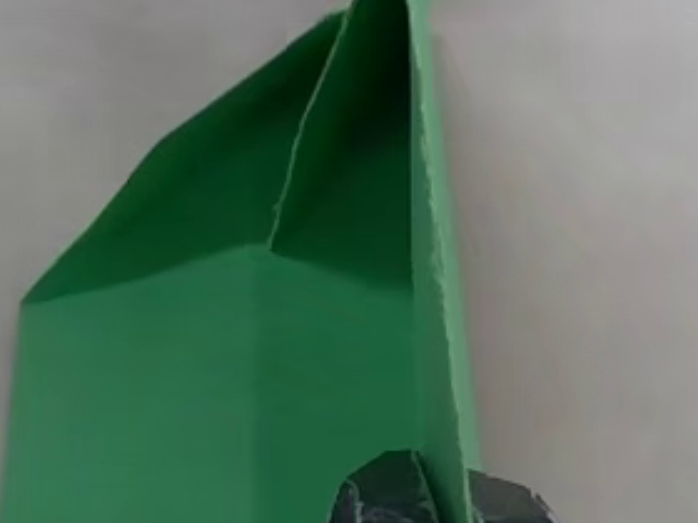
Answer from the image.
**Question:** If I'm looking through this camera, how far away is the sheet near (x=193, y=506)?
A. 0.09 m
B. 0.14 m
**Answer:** B. 0.14 m

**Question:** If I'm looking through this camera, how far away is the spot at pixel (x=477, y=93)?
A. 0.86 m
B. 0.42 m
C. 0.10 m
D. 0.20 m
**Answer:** D. 0.20 m

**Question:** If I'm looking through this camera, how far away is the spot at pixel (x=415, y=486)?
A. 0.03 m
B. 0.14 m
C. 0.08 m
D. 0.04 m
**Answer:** C. 0.08 m

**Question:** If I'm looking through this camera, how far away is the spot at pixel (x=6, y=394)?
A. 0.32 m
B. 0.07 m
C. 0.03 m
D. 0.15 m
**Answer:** D. 0.15 m

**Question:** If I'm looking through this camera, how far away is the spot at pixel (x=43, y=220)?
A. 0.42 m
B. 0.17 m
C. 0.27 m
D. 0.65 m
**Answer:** B. 0.17 m

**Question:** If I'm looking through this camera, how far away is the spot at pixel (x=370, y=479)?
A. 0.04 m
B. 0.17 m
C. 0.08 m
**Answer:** C. 0.08 m

